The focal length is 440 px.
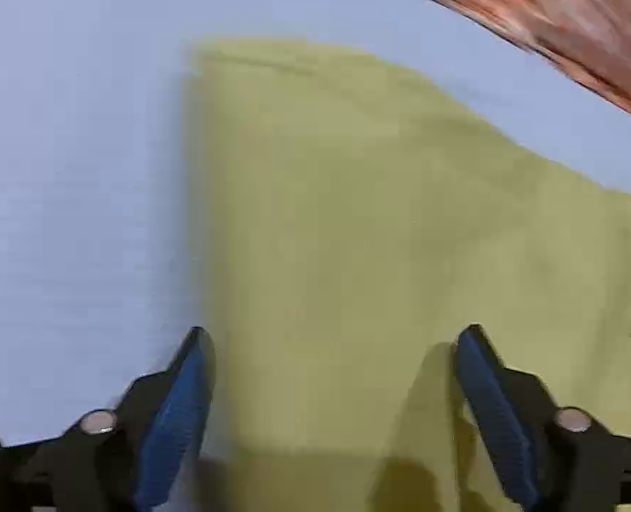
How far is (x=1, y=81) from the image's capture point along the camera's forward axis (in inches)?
5.54

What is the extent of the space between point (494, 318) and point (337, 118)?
0.094m

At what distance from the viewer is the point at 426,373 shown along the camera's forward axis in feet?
0.416

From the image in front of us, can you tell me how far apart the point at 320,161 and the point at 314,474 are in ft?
0.326

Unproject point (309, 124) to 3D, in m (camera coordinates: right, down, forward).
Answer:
(-0.003, -0.047, 0.155)

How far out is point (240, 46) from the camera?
16.2cm

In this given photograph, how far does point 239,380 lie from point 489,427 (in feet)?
0.210

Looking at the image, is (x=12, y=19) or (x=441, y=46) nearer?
(x=12, y=19)

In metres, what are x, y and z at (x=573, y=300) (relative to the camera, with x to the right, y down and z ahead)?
(0.113, 0.021, 0.170)

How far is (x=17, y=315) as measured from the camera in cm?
10.7

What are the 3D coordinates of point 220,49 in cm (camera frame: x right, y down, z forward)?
(-3.9, -8.2, 15.9)

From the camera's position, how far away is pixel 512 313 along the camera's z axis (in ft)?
0.499

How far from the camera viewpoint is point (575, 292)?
0.173 meters

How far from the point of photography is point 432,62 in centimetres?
26.9

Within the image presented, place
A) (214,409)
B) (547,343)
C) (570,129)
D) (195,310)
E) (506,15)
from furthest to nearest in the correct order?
(506,15)
(570,129)
(547,343)
(195,310)
(214,409)

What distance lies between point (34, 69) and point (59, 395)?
13.7cm

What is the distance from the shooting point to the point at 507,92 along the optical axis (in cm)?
29.6

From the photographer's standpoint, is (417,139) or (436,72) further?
(436,72)

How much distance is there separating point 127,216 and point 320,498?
10.5 cm

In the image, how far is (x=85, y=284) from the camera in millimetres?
121

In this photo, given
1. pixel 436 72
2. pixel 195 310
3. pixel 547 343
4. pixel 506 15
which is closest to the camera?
pixel 195 310

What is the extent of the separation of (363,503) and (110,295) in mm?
93

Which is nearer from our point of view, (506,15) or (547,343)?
(547,343)
